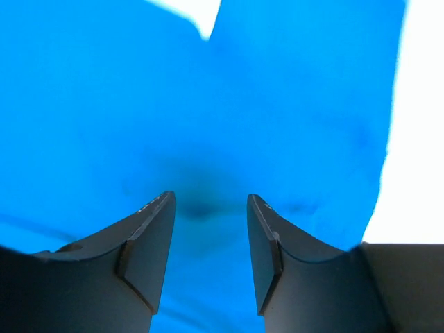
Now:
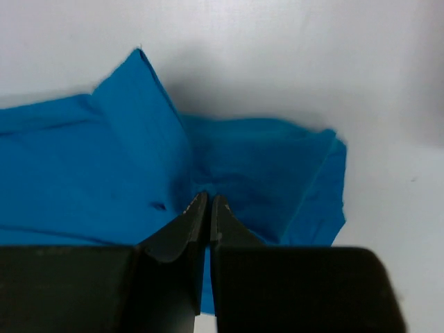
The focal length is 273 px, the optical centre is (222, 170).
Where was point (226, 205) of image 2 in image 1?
on the gripper
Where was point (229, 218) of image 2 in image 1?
on the gripper
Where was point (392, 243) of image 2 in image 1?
hidden
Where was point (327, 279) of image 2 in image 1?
on the gripper
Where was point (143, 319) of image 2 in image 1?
on the gripper
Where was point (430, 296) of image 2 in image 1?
out of view
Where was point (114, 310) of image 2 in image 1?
on the gripper
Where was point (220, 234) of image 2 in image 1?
on the gripper
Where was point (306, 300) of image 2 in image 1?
on the gripper
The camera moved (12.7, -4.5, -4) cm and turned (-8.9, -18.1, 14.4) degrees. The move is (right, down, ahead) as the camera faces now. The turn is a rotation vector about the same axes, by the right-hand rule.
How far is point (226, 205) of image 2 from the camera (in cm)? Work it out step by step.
In image 1: it moves with the camera, so can't triangulate
Estimated depth ≈ 12.5 cm
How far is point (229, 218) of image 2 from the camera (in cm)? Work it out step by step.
In image 1: it moves with the camera, so can't triangulate
Estimated depth ≈ 10.6 cm
